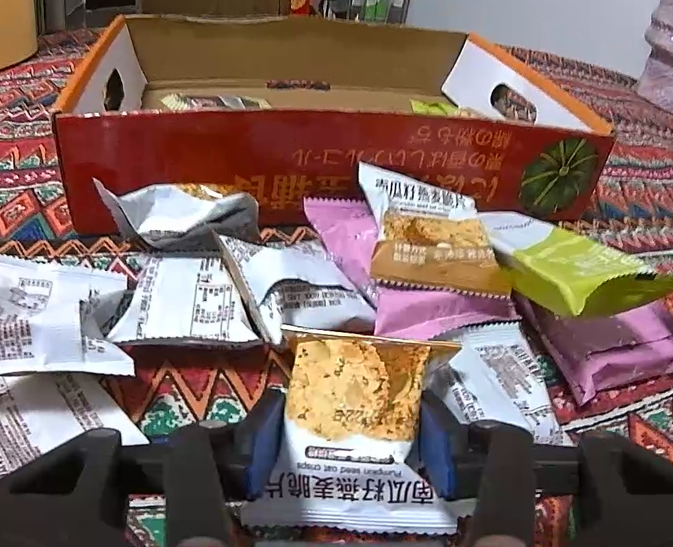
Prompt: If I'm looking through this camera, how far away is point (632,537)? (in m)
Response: 0.055

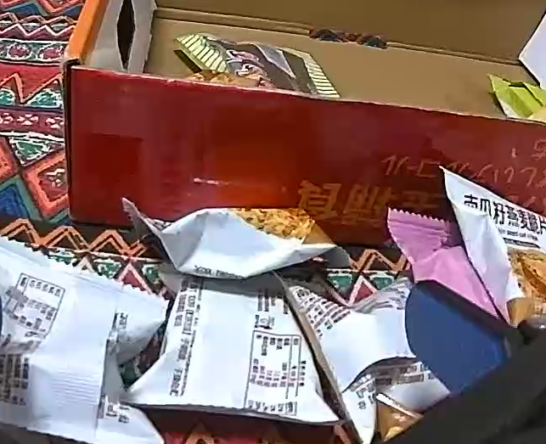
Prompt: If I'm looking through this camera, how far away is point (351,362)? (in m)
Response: 0.182

